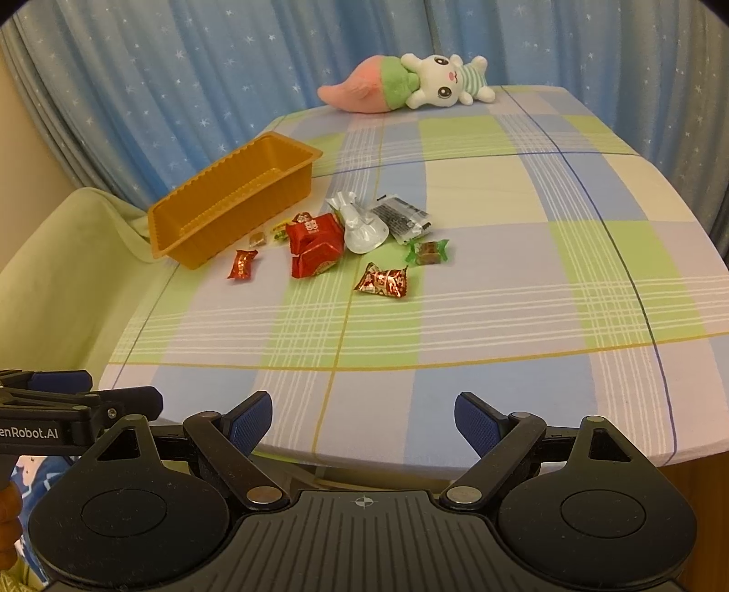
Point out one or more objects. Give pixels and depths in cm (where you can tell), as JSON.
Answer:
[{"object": "red-brown candy", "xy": [382, 281], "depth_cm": 32.3}, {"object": "empty orange tray", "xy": [237, 200]}, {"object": "silver pouch", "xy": [403, 218], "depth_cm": 36.5}, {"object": "small red candy", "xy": [242, 264], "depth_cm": 39.8}, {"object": "green-wrapped sweet", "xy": [428, 253], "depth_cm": 33.4}]

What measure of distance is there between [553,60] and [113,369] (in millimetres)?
1129

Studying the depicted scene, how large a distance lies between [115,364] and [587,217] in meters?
0.632

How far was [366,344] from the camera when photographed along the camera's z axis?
0.301 m

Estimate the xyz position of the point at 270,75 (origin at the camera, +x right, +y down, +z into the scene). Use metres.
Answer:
(-0.266, -0.688, 0.772)

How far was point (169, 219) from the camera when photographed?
1.711 feet

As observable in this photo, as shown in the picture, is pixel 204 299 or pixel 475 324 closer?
pixel 475 324

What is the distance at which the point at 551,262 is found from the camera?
0.304 meters

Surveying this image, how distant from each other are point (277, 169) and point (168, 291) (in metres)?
0.296

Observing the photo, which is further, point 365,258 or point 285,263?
point 285,263

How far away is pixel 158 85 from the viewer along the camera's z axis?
80.4 cm

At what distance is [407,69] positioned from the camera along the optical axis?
1.866 feet

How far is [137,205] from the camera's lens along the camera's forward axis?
1161 millimetres

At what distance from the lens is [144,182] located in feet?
3.647

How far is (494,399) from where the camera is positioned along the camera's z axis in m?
0.240

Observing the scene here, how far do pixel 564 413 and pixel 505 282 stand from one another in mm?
138

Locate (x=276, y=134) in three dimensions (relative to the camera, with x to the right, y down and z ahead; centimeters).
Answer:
(-15.4, -32.1, 53.0)

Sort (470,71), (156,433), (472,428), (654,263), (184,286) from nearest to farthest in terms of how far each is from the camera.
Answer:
(156,433) → (472,428) → (654,263) → (184,286) → (470,71)
